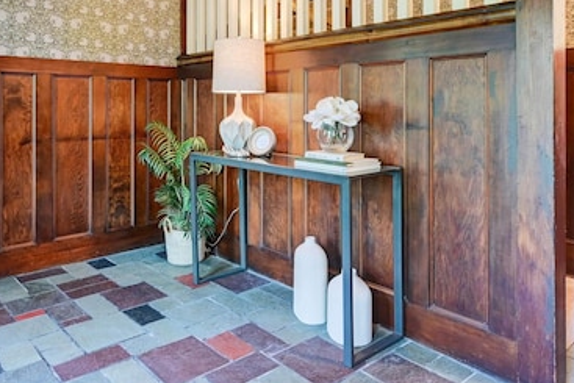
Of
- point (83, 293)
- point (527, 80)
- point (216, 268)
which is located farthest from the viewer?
point (216, 268)

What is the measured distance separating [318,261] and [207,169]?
131 cm

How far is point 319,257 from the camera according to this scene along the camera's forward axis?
2537mm

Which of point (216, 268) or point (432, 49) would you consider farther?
point (216, 268)

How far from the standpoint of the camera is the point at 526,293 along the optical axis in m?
2.05

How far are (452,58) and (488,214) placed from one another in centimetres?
68

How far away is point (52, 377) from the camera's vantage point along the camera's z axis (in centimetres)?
197

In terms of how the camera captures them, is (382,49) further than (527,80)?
Yes

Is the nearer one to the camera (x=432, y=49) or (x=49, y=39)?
(x=432, y=49)

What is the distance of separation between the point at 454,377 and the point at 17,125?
281 cm

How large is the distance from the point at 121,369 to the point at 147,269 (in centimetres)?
126

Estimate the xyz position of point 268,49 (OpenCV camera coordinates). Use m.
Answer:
(-0.12, -0.90, 2.99)

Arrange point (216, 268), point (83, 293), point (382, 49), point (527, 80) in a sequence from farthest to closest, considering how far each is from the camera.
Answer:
point (216, 268)
point (83, 293)
point (382, 49)
point (527, 80)

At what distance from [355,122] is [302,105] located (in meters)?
0.64

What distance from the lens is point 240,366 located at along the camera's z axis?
2130 mm

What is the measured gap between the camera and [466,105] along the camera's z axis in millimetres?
2159

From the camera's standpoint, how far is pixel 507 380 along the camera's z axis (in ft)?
7.05

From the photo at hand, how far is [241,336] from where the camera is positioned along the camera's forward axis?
2388 mm

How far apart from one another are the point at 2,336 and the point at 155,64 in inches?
87.2

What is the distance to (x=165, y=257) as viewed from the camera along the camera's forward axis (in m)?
3.54

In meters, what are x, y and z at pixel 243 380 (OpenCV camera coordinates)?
(-0.19, 0.75, 2.03)

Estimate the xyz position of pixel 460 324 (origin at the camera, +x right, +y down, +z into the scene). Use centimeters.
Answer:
(74, 57, 229)

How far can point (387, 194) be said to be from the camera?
248 centimetres
